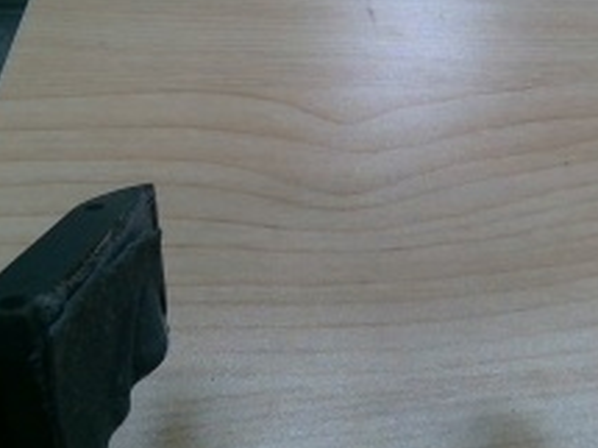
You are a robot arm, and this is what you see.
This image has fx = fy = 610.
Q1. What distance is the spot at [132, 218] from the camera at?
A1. 86 mm

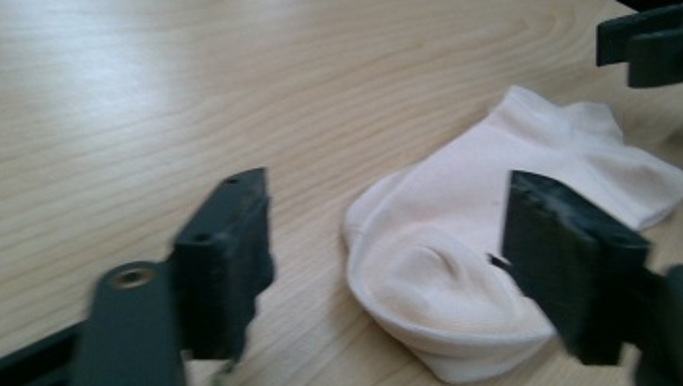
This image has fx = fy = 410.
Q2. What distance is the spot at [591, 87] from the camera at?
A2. 287 mm

